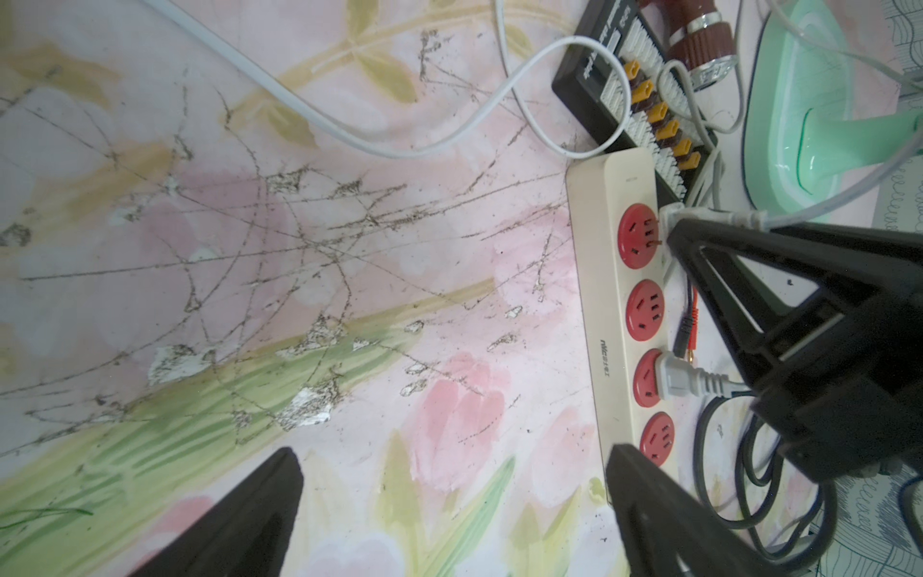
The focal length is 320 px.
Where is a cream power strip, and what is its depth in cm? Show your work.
Location: (610, 183)
Edge pixels: (584, 319), (663, 312)
Size in pixels = sqrt((663 - 584)**2 + (319 - 312)**2) = 79 px
Actual size ~ 4.9 cm
Distance = focal length * actual size / size in pixels = 320 * 4.9 / 79 = 19.8 cm
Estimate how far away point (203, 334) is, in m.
0.12
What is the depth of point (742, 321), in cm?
15.8
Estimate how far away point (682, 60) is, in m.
0.22
